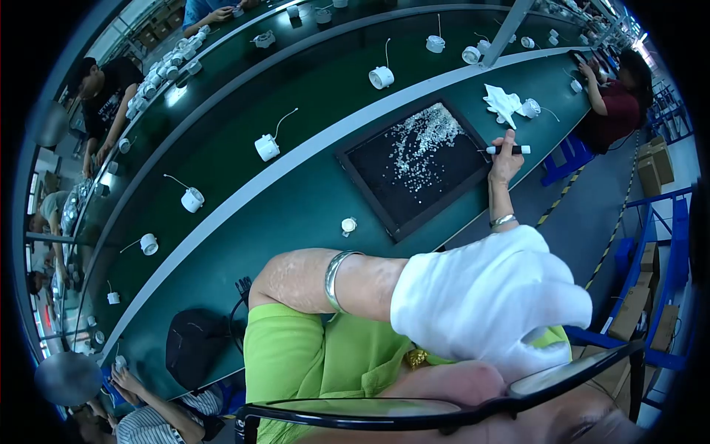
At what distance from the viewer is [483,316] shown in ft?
0.299

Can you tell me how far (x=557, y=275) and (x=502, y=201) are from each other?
1.199ft

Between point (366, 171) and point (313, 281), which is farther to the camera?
point (366, 171)

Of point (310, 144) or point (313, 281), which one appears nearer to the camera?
point (313, 281)

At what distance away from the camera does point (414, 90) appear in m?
0.463

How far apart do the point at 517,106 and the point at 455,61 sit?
0.226 m

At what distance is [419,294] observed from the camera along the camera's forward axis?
0.458 ft

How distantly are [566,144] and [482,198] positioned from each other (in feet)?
5.759

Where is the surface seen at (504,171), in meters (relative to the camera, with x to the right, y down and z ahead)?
(0.283, -0.125, 0.369)

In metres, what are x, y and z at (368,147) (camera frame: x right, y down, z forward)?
(0.017, -0.176, 0.433)

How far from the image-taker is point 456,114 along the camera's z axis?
43.8 cm

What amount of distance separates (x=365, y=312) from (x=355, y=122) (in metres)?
0.405

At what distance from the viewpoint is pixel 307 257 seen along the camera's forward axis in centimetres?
22.5

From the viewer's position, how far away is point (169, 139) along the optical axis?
0.468 meters

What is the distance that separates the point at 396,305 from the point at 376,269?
3.7cm

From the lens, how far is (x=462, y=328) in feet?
0.321

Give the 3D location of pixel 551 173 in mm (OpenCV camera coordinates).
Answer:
(1469, -473, 1226)

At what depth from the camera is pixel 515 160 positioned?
1.164 feet

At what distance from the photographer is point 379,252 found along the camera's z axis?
434 millimetres

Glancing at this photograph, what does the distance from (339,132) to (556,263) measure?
44.4 centimetres
